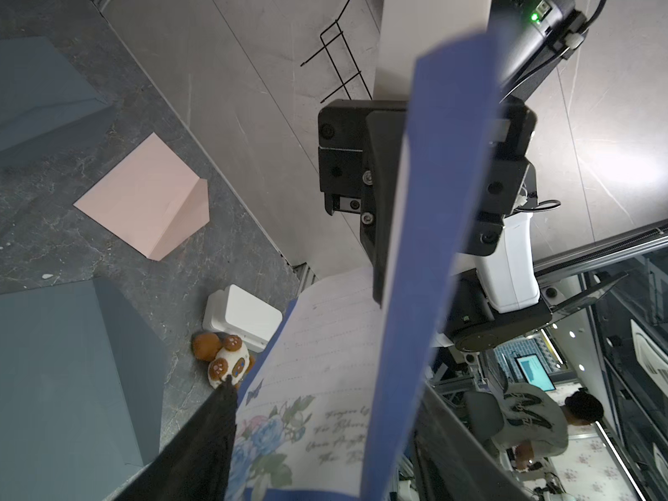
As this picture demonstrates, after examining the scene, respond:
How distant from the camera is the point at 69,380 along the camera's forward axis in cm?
29.3

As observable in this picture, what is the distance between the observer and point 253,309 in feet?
1.66

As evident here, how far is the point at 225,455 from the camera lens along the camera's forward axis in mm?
86

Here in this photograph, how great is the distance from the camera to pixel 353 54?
55.7 cm

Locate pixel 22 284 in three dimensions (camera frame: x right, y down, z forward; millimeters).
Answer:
(-333, 34, 284)

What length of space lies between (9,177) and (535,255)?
1.00m

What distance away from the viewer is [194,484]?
7.1 centimetres

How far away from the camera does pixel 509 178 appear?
13.9cm

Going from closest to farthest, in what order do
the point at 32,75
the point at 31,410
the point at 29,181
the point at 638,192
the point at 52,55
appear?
the point at 31,410
the point at 29,181
the point at 32,75
the point at 52,55
the point at 638,192

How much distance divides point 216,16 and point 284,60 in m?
0.16

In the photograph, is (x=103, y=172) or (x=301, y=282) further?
(x=301, y=282)

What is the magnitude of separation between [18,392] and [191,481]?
33.8 centimetres

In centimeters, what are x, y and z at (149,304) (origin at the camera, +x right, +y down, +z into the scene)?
(-26.7, 7.3, 39.4)

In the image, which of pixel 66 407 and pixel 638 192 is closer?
pixel 66 407

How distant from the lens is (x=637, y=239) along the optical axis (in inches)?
26.51

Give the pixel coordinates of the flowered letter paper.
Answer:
(325, 382)

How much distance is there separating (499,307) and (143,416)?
464 millimetres

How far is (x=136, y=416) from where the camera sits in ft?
1.10
